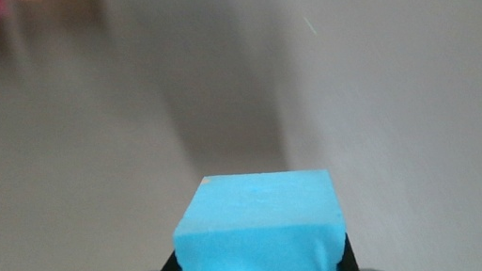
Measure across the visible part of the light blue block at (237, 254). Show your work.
Physical span ~ 5.8 cm
Opposite edges: (176, 254), (342, 254)
Span in pixels = 342 - 176 = 166 px
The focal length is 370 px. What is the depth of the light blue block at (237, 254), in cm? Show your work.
Distance from the camera = focal length * physical span / span in pixels = 370 * 5.8 / 166 = 12.9 cm
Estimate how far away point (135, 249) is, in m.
0.280
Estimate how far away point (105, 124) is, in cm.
27.2
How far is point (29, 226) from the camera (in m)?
0.278
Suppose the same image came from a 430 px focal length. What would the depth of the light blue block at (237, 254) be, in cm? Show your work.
Distance from the camera = focal length * physical span / span in pixels = 430 * 5.8 / 166 = 15.0 cm
